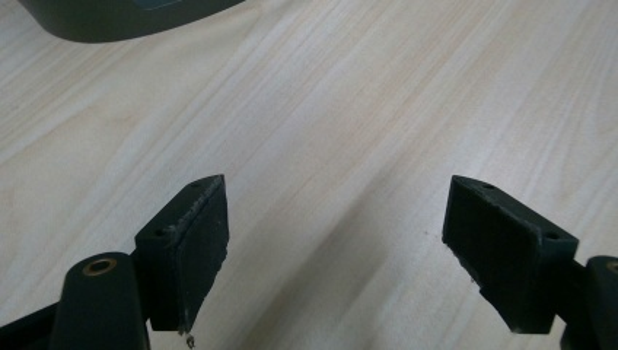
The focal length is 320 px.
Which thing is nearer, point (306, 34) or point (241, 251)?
point (241, 251)

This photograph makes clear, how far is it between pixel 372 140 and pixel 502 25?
0.324 ft

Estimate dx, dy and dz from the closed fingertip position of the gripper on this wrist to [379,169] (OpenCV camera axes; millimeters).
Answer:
(21, -9, 26)

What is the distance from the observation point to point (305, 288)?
12.4 cm

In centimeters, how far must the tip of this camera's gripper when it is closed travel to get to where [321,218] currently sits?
2.3

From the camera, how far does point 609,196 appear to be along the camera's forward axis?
0.144 meters

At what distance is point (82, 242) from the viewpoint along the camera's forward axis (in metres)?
0.122

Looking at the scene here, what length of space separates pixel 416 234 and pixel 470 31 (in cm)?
11.0

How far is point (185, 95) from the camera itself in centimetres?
14.1

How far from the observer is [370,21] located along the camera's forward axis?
0.519 ft

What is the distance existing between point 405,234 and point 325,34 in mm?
102

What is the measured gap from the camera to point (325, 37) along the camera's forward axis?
6.06 inches

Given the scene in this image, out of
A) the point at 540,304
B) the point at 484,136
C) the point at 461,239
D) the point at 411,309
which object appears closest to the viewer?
the point at 540,304

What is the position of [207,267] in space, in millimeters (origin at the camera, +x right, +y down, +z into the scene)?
(-26, 24, 81)

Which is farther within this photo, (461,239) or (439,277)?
(439,277)

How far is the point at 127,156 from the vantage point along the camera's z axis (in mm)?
132

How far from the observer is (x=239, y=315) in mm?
120

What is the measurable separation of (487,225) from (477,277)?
1.5cm

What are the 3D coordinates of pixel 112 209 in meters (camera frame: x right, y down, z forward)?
(-0.078, 0.014, 0.126)

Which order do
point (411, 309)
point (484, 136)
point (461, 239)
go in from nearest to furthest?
point (461, 239)
point (411, 309)
point (484, 136)

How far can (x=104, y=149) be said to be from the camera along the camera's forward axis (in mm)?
132

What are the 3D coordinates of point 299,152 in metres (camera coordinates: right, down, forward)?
(-0.003, -0.010, 0.138)

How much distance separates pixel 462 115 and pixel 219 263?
126mm

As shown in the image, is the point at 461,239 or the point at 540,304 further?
the point at 461,239

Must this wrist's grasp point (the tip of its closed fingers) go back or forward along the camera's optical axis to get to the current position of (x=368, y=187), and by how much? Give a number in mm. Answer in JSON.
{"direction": "forward", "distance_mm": 24}

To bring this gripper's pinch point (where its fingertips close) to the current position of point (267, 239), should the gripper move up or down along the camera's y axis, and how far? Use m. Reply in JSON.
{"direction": "down", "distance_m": 0.020}

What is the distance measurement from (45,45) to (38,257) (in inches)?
3.69
